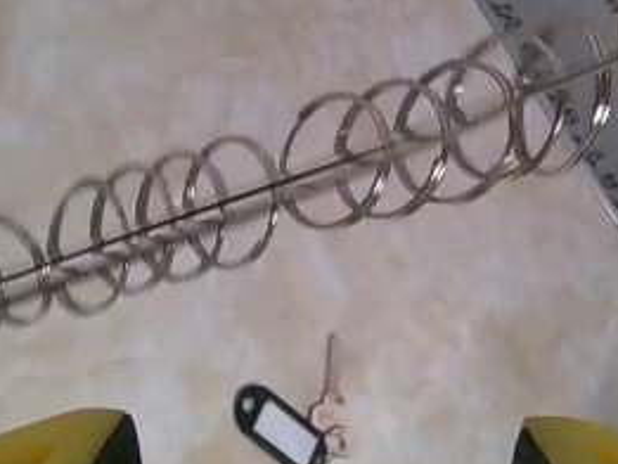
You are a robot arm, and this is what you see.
<question>How far is it from the black tag seen at (282, 427) over to point (34, 162)? Use a full sentence.</question>
<answer>The Euclidean distance from the black tag seen at (282, 427) to point (34, 162) measures 5.8 inches.</answer>
<question>How far is it from point (365, 344) over to point (500, 337)? Use a full sentence.</question>
<answer>The Euclidean distance from point (365, 344) to point (500, 337) measures 4.0 inches.</answer>
<question>How far is it from point (327, 129) over to point (370, 13)? Use a full sentence.</question>
<answer>The Euclidean distance from point (327, 129) to point (370, 13) measures 3.7 inches.</answer>
<question>How far is it from point (237, 382) over to point (387, 181)? Use a full sentence.</question>
<answer>The Euclidean distance from point (237, 382) to point (387, 181) measures 5.9 inches.</answer>
<question>Point (370, 13) is how far from the camera? Use a full sentence.</question>
<answer>Point (370, 13) sits 20.8 inches from the camera.</answer>
<question>How far does the black tag seen at (282, 427) lie from the point of view of this shot? Use a full sentence.</question>
<answer>The camera is separated from the black tag seen at (282, 427) by 15.6 inches.</answer>
<question>Quick one: depth of point (327, 129)? Use a full sentence.</question>
<answer>The camera sees point (327, 129) at a depth of 18.7 inches.</answer>
